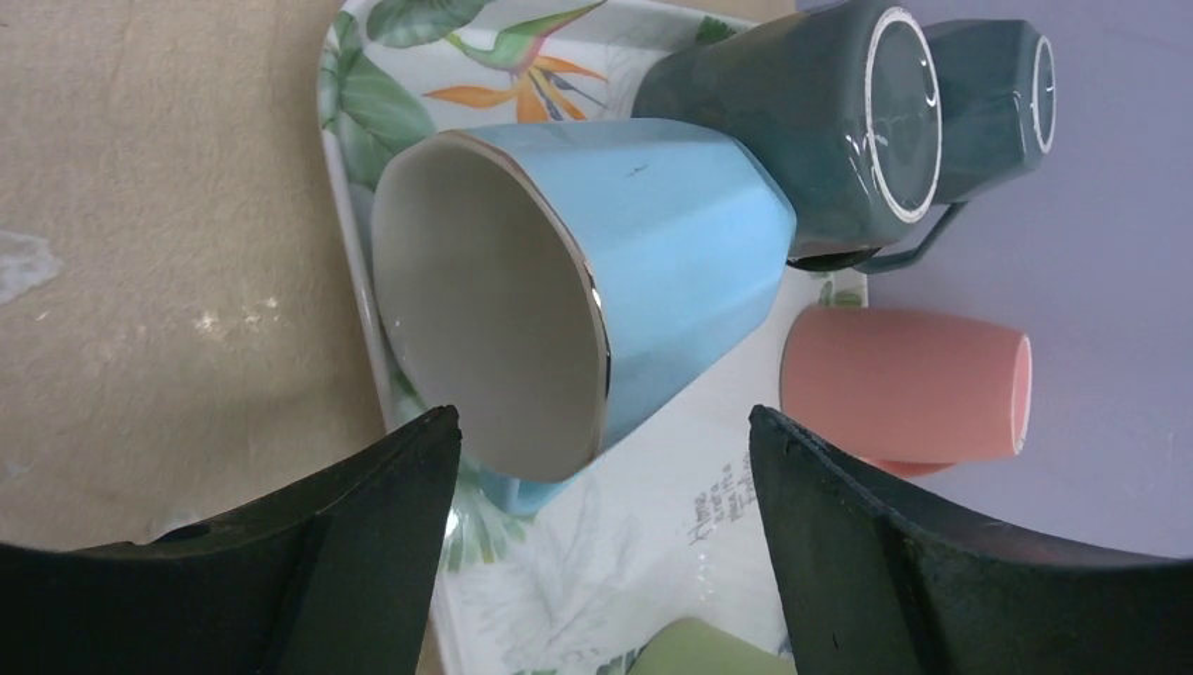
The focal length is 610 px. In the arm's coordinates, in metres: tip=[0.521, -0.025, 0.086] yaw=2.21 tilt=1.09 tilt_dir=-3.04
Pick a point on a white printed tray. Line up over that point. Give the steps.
White printed tray: pixel (564, 582)
Where the gripper would land: (465, 436)
Gap right in the picture ≈ 0.044 m
Gap up in the picture ≈ -0.056 m
Picture right, in the arm's axes = (cos(yaw), sin(yaw)) = (cos(2.21), sin(2.21)) = (-0.597, 0.803)
Picture up, in the arm's axes = (-sin(yaw), cos(yaw)) = (-0.803, -0.597)
Move = gap right * picture right + gap up * picture up = 0.044 * (-0.597, 0.803) + (-0.056) * (-0.803, -0.597) = (0.019, 0.069) m
New position = tip + move = (0.521, -0.025) + (0.019, 0.069) = (0.540, 0.044) m
Distance to move = sqrt(0.019^2 + 0.069^2) = 0.072 m
Lined up before moving (within 0.02 m)? 0.072 >= 0.02, so no
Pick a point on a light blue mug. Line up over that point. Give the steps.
Light blue mug: pixel (581, 239)
Where the gripper would land: (465, 436)
Gap right in the picture ≈ -0.028 m (measured parallel to the ground, though from here the point appears right of the landing spot)
Gap up in the picture ≈ 0.043 m
Picture right, in the arm's axes = (cos(yaw), sin(yaw)) = (cos(2.21), sin(2.21)) = (-0.597, 0.803)
Picture up, in the arm's axes = (-sin(yaw), cos(yaw)) = (-0.803, -0.597)
Move = gap right * picture right + gap up * picture up = -0.028 * (-0.597, 0.803) + 0.043 * (-0.803, -0.597) = (-0.018, -0.048) m
New position = tip + move = (0.521, -0.025) + (-0.018, -0.048) = (0.503, -0.073) m
Distance to move = sqrt((-0.018)^2 + (-0.048)^2) = 0.051 m
Lined up before moving (within 0.02 m)? 0.051 >= 0.02, so no
